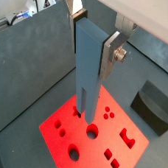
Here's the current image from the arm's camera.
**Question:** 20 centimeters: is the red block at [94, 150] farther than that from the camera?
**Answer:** yep

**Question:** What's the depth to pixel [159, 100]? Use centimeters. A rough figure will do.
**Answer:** 43 centimeters

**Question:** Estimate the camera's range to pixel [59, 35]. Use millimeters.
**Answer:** 464 millimeters

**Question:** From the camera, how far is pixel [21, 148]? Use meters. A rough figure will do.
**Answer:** 0.36 meters

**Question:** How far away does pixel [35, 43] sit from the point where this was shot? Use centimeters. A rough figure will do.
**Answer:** 42 centimeters

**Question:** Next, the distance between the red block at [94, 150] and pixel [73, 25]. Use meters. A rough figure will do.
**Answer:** 0.26 meters

